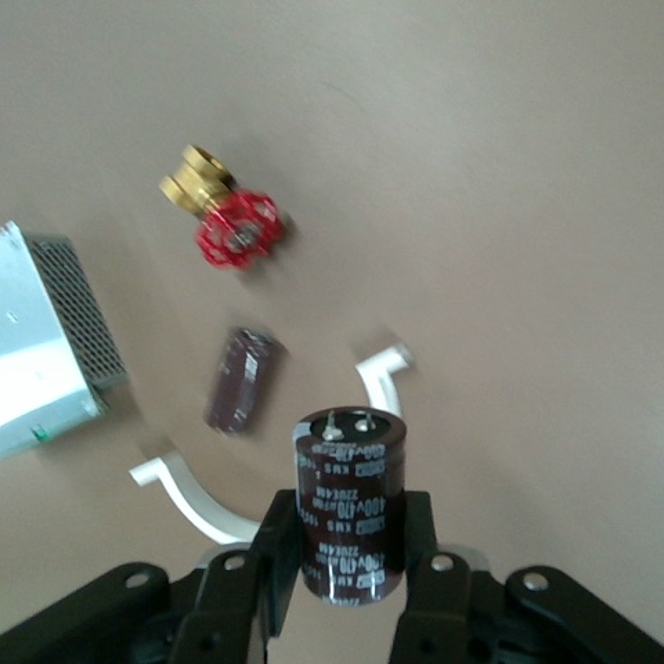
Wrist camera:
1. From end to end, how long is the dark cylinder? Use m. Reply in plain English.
From one end to the other, the dark cylinder is roughly 0.067 m.
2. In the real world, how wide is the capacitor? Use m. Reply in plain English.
Width-wise, the capacitor comes in at 0.029 m.
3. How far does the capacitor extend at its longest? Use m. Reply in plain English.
Measured end to end, the capacitor is approximately 0.054 m.
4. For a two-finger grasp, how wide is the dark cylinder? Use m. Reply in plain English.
From the image, the width of the dark cylinder is estimated at 0.033 m.
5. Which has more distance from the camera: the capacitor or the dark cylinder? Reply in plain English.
When the dark cylinder and the capacitor are compared by camera distance, the farther is the dark cylinder.
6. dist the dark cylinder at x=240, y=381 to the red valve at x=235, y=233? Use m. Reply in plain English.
Taking depth into account, the dark cylinder and the red valve are 0.091 m apart.
